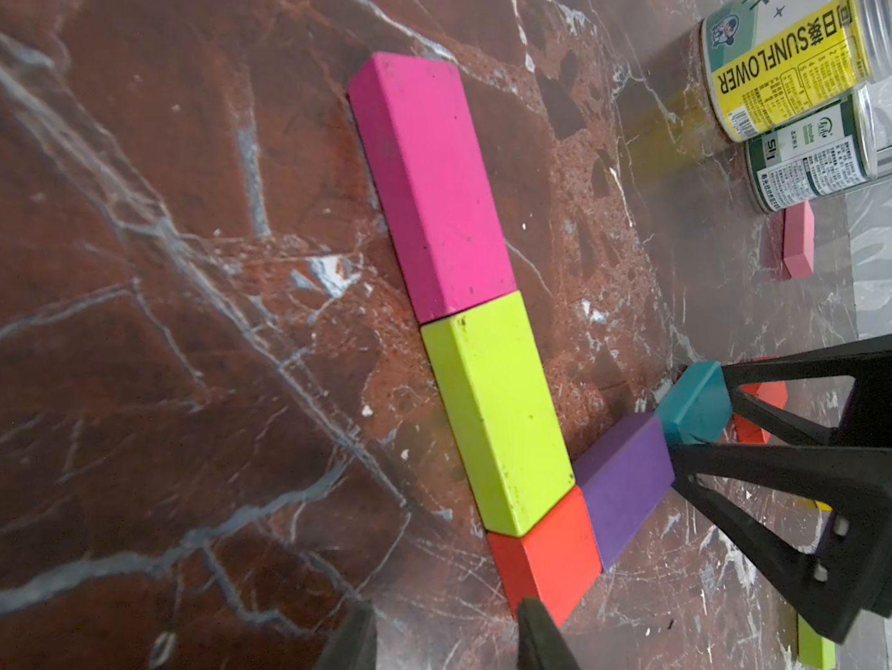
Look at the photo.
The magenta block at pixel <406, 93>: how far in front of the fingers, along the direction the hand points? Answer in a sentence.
Along the tool axis, the magenta block at pixel <406, 93> sits beyond the tool tip by 61 millimeters.

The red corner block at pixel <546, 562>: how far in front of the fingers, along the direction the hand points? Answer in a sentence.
Along the tool axis, the red corner block at pixel <546, 562> sits beyond the tool tip by 26 millimeters.

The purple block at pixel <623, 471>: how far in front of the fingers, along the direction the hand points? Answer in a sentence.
Along the tool axis, the purple block at pixel <623, 471> sits beyond the tool tip by 60 millimeters.

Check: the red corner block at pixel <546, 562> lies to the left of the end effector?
nope

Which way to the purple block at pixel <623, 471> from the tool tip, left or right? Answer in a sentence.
To bring the tool in line with the purple block at pixel <623, 471>, nudge it right.

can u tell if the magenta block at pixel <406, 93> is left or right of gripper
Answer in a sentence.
To line up with the magenta block at pixel <406, 93>, the gripper must shift left.

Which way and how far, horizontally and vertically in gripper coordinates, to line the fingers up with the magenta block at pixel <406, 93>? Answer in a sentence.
The in-plane displacement from the gripper axis to the magenta block at pixel <406, 93> amounts to 10 millimeters to the left and 99 millimeters up.

